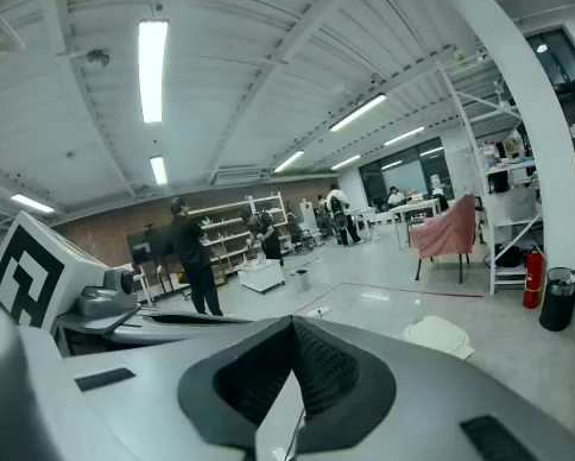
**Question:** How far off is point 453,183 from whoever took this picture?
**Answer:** Seen from the camera, point 453,183 lies at a depth of 3.89 m.

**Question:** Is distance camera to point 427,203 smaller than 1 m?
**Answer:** no

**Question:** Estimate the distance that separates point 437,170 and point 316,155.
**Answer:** Point 437,170 and point 316,155 are 3.72 m apart.

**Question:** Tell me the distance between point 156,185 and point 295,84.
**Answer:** A straight line from point 156,185 to point 295,84 would be 3.87 m long.

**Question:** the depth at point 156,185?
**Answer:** The image puts point 156,185 at a depth of 3.87 m.

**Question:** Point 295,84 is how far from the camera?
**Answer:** In this image, the depth of point 295,84 is roughly 2.16 m.

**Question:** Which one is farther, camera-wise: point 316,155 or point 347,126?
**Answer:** When point 316,155 and point 347,126 are compared by camera distance, the farther is point 316,155.

